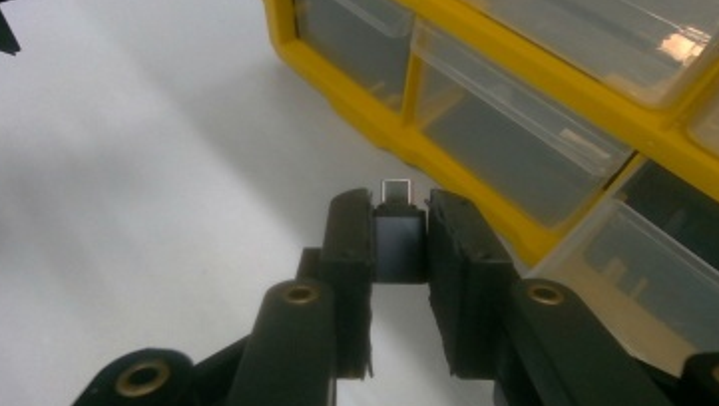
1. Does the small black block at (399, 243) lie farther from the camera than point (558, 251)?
No.
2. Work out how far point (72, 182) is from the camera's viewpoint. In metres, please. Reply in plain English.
The camera is separated from point (72, 182) by 0.281 m.
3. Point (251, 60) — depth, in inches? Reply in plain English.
Point (251, 60) has a depth from the camera of 13.7 in.
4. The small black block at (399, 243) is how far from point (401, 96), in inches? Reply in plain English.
The direct distance between point (401, 96) and the small black block at (399, 243) works out to 7.9 in.
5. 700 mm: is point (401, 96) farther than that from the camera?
No.
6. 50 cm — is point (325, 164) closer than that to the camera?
Yes.
